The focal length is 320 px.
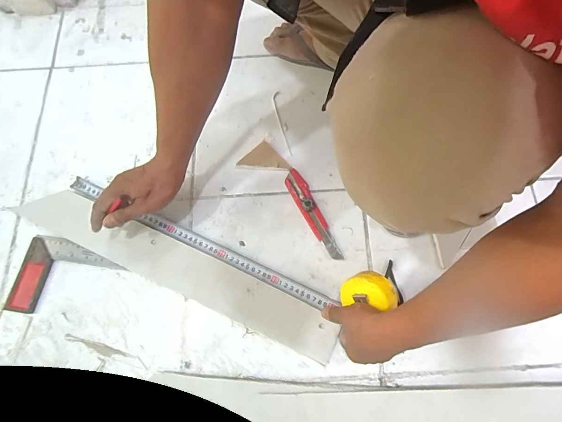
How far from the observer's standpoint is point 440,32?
0.564 ft

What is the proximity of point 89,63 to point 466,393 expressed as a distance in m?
0.872

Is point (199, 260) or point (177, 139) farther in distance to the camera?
point (199, 260)

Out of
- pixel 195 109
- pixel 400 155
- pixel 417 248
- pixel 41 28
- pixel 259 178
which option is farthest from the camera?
pixel 41 28

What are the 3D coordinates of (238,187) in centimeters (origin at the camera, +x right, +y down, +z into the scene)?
(-7.1, -4.1, 56.3)

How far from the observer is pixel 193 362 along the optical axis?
0.488 meters

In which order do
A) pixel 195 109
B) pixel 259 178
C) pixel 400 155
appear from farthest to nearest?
1. pixel 259 178
2. pixel 195 109
3. pixel 400 155

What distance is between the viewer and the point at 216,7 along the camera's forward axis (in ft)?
1.101

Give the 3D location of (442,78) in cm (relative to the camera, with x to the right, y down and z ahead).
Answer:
(8.6, -7.0, 16.0)

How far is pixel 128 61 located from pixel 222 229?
41.2cm

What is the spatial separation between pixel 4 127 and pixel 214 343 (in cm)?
53.4

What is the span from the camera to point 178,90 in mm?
382

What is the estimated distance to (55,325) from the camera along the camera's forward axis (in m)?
0.521

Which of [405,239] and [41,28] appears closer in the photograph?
[405,239]

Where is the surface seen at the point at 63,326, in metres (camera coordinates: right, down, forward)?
(-0.332, 0.178, 0.519)

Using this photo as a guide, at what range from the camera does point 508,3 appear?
0.485 ft

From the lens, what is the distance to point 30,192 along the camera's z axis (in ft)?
1.932

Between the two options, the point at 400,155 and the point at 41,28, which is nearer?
the point at 400,155

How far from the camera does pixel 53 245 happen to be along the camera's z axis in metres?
0.552

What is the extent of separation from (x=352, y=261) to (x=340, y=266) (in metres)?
0.023

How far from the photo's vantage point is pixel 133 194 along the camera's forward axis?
1.491 ft

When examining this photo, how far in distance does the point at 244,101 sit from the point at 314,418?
0.532 m

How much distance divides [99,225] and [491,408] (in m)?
0.592
